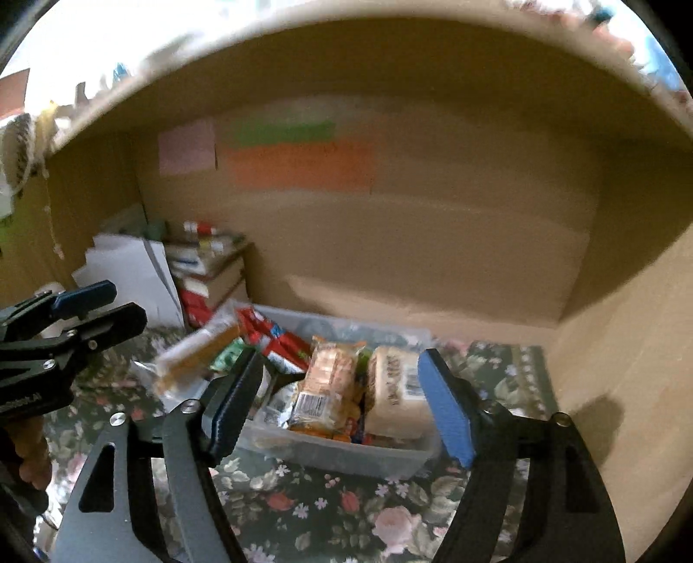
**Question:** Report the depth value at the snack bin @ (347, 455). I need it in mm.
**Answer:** ~181 mm

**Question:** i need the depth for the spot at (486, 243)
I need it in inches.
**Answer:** ~11.8 in

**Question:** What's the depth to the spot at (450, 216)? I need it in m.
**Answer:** ~0.300 m

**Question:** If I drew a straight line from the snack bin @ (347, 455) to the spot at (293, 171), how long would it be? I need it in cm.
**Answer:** ~32.7 cm

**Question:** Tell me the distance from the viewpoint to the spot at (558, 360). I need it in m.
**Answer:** ~0.286 m

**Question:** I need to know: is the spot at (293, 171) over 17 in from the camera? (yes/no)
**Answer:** no

